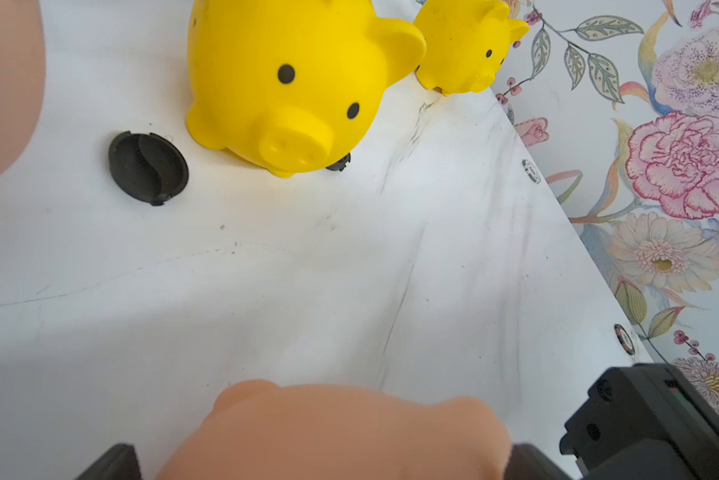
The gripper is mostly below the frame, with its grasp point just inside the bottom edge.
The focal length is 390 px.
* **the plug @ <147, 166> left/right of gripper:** left
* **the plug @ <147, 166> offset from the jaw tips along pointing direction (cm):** 12
